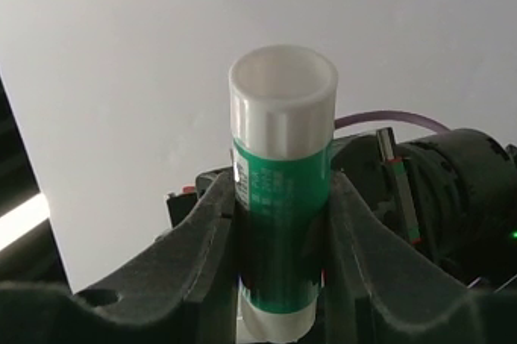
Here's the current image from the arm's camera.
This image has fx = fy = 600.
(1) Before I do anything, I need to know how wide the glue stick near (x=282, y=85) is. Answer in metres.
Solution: 0.018 metres
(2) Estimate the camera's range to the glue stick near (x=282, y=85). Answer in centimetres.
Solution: About 10.4 centimetres.
